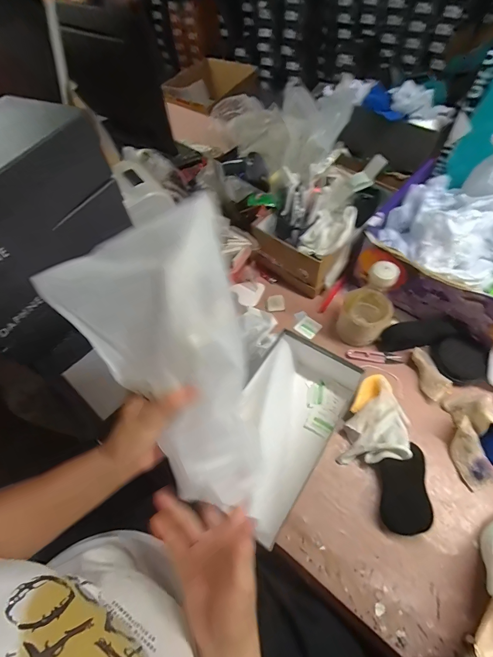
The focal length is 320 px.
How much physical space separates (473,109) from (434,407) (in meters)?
0.573

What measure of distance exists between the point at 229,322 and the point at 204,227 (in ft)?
0.347

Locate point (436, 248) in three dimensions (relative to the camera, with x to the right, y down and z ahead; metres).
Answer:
(0.348, -0.146, 0.585)

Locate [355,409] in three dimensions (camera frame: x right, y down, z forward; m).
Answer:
(0.185, 0.139, 0.544)

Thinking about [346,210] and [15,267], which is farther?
[346,210]

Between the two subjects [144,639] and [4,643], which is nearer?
[4,643]

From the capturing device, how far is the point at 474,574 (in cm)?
44.5

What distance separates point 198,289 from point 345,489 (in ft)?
1.311

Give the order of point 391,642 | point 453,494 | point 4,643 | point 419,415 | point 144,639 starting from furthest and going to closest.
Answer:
point 419,415
point 453,494
point 391,642
point 144,639
point 4,643

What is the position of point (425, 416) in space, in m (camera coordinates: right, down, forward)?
(0.315, 0.156, 0.562)

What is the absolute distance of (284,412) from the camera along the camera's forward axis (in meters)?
0.572

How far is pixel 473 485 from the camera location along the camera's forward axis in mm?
492

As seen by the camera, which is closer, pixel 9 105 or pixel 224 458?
pixel 224 458

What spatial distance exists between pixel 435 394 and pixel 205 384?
1.448 feet

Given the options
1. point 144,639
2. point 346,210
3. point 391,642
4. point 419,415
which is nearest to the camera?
point 144,639

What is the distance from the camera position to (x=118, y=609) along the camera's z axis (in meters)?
0.301

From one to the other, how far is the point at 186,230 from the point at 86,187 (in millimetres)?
247

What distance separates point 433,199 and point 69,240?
658 mm

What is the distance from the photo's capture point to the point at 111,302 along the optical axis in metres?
0.310

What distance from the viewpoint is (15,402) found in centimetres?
100.2

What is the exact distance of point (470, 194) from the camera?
632mm

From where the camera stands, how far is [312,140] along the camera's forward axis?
2.114 feet

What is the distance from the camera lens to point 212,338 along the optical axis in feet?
1.077
